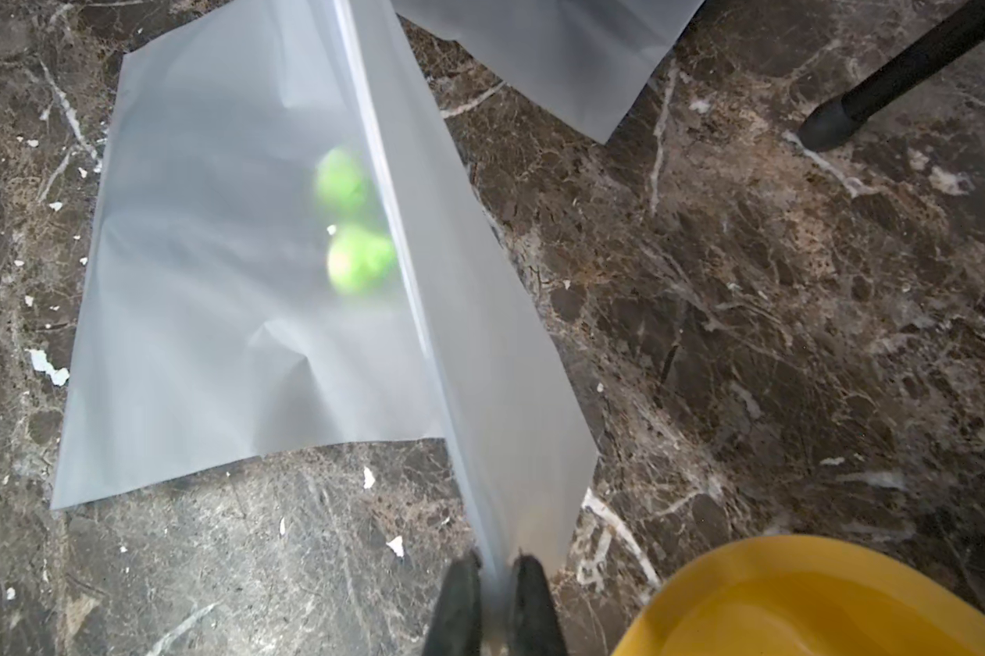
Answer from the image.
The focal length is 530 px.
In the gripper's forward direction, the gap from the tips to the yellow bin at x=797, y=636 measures 4.9 centimeters.
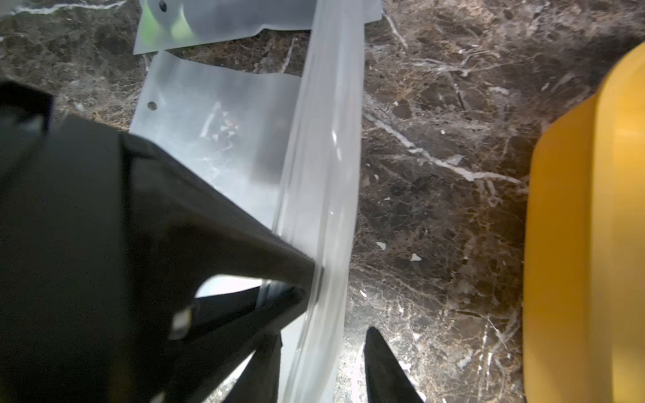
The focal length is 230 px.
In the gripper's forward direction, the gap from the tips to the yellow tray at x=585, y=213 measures 4.4 centimeters.
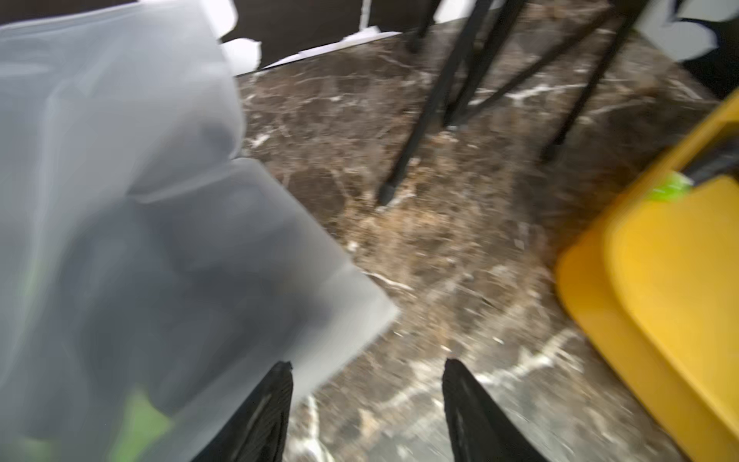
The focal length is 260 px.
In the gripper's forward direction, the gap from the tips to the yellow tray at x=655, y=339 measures 5.0 centimeters.
